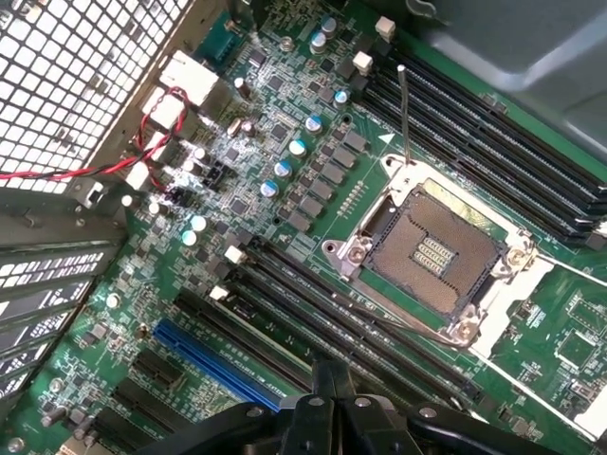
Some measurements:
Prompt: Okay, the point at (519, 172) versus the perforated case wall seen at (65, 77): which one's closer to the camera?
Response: the perforated case wall seen at (65, 77)

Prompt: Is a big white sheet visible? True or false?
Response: false

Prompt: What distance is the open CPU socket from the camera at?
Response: 20.3 centimeters

